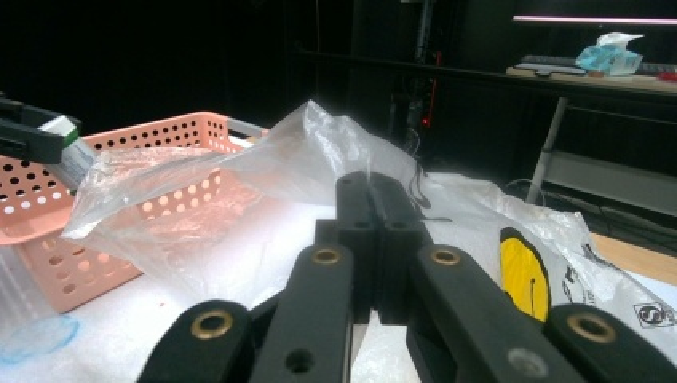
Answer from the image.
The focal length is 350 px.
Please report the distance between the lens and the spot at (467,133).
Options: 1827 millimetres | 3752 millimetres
1827 millimetres
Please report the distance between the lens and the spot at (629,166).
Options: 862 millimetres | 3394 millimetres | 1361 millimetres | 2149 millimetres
1361 millimetres
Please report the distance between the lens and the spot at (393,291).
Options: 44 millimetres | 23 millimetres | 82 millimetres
82 millimetres
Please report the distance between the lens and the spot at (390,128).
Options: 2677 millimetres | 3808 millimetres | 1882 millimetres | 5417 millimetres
1882 millimetres
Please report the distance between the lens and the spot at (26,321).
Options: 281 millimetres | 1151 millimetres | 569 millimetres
281 millimetres
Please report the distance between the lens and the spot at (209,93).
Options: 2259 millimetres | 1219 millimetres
1219 millimetres
